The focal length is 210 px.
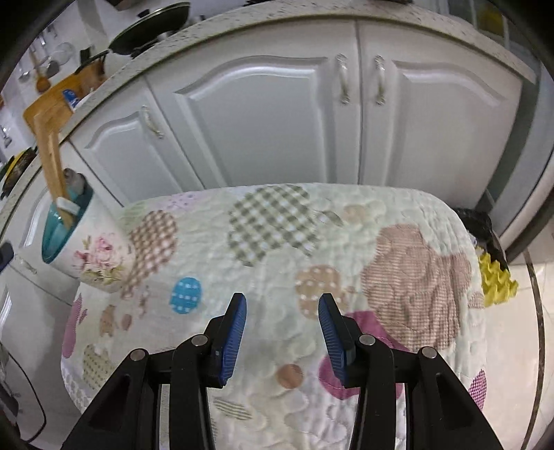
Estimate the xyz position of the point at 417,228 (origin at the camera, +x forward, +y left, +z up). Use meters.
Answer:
(0.191, -0.146, 0.018)

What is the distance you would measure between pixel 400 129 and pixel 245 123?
34.1cm

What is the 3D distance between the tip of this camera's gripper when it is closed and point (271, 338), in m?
0.057

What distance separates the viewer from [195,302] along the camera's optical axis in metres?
0.200

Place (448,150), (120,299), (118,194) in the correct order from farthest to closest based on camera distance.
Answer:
(118,194) → (448,150) → (120,299)

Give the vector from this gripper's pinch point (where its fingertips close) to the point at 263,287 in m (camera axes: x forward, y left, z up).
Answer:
(0.066, 0.016, -0.003)

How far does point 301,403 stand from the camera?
13.4 centimetres

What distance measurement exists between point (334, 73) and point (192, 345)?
0.437 metres

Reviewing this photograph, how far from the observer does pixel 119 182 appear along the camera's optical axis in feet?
1.967

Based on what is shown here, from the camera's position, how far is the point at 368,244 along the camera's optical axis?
194mm

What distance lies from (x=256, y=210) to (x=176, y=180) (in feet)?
1.537

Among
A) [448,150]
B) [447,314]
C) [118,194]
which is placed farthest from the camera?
[118,194]

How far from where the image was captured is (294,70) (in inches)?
11.62

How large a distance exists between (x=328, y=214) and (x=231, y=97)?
337 millimetres

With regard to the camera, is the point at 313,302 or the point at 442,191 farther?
the point at 442,191

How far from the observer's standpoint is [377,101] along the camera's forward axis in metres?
0.317

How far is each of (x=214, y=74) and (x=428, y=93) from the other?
1.407 feet

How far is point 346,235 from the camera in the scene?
20.5cm

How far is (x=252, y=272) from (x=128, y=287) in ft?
0.585

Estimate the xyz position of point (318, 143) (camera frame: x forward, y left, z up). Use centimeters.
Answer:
(43.6, -8.9, 23.1)

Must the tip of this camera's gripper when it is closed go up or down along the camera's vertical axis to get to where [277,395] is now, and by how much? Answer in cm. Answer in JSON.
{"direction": "down", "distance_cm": 8.3}

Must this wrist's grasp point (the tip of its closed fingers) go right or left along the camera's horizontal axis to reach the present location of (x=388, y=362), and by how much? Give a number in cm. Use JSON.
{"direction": "right", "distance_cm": 3.8}

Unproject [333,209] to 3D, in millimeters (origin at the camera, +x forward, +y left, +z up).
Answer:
(224, -59, 40)

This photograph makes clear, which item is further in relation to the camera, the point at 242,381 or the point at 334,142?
the point at 334,142

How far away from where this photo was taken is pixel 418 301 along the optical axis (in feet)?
0.506

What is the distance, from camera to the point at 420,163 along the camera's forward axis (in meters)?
0.419

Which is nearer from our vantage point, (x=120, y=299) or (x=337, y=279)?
(x=337, y=279)
